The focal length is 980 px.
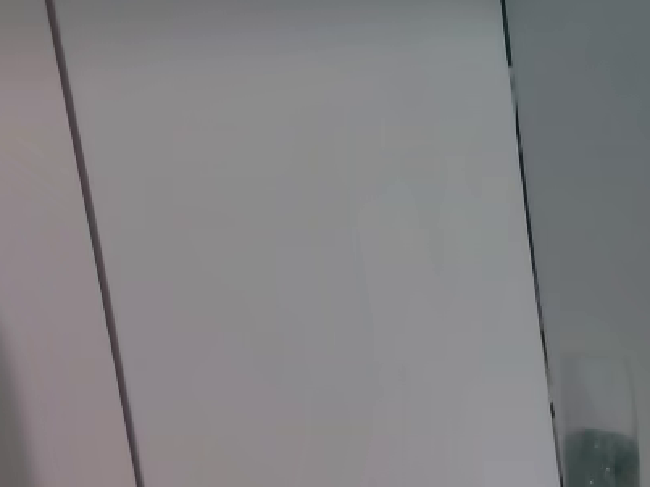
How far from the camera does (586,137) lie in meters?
0.61

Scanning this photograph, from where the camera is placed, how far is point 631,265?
0.62 m

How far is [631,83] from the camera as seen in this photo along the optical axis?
58.9cm

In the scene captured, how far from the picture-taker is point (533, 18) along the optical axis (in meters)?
0.61

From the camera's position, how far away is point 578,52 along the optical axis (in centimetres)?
60.1

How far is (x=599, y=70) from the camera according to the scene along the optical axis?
0.60 meters
